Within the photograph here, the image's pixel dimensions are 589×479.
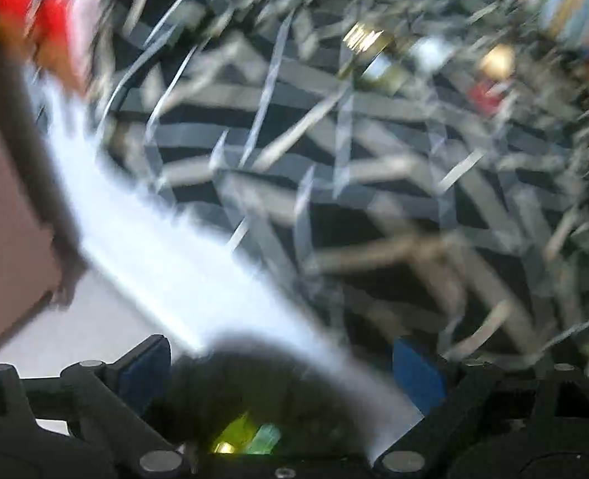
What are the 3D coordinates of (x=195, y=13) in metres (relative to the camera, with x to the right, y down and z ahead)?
(-0.090, -0.208, 0.334)

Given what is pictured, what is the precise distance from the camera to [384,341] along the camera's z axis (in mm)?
301

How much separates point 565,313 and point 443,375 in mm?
219

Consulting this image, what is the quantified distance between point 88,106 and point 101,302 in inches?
26.46

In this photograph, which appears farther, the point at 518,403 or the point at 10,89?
the point at 10,89

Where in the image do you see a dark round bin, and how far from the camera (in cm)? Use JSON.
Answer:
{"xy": [287, 390], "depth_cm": 49.5}

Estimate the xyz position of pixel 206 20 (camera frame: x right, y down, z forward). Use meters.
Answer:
(-0.082, -0.206, 0.347)

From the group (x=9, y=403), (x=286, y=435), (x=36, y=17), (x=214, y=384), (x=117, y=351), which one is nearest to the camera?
(x=9, y=403)

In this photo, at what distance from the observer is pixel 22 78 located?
1.552 ft

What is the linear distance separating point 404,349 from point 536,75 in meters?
0.546

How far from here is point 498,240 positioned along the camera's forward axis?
28.1 cm

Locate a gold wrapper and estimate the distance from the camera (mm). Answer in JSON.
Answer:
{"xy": [365, 36], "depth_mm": 387}

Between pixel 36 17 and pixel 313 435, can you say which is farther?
pixel 313 435

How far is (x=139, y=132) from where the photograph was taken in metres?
0.308

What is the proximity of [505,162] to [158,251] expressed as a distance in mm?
455

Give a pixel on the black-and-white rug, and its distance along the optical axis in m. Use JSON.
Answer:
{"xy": [342, 179], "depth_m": 0.284}

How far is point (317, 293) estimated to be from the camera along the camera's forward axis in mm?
313

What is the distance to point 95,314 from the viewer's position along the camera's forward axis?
2.785 ft

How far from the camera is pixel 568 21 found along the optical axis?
1.781 feet

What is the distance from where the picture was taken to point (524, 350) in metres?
0.234

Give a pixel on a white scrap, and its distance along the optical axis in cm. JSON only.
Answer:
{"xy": [432, 50], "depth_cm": 41.6}
